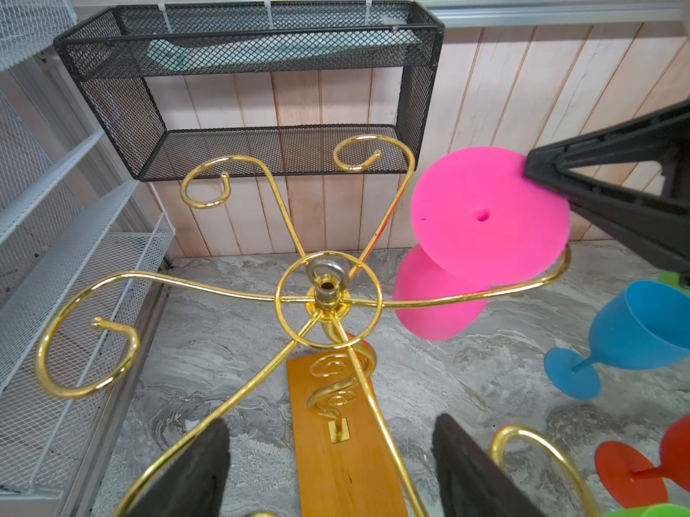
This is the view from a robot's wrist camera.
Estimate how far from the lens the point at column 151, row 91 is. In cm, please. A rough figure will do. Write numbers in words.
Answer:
Forty centimetres
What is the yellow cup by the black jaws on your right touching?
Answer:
That cup is pink, not yellow; it touches the rack.
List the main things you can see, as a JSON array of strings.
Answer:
["metal rack with curled arms", "stemmed cups", "mesh shelf", "wire shelving", "wooden base", "paneled wall", "gripper"]
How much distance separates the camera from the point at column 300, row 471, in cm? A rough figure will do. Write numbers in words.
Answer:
Thirty-five centimetres
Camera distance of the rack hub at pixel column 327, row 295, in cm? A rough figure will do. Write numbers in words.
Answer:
Fourteen centimetres
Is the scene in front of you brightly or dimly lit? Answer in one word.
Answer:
Brightly
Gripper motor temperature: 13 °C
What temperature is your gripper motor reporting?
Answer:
My gripper motor is reporting 13 °C.
